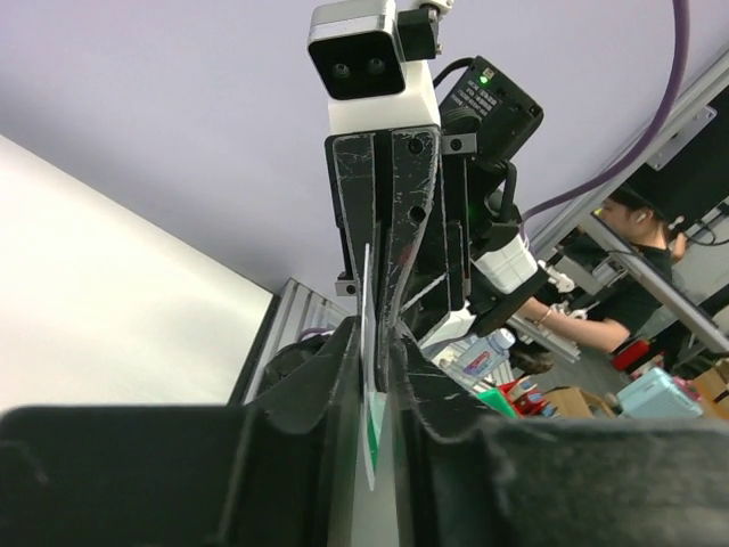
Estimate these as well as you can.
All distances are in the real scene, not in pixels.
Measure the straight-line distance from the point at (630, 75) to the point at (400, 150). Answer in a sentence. The distance from the point at (630, 75) to the point at (400, 150) is 58.2 cm.
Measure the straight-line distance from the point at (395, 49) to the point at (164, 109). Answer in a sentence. The distance from the point at (395, 49) to the point at (164, 109) is 59.6 cm.
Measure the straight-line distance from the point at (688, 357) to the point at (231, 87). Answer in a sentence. The distance from the point at (688, 357) to the point at (231, 87) is 543.5 cm.
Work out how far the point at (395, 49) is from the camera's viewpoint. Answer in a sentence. The distance from the camera to the point at (395, 49) is 19.5 cm.
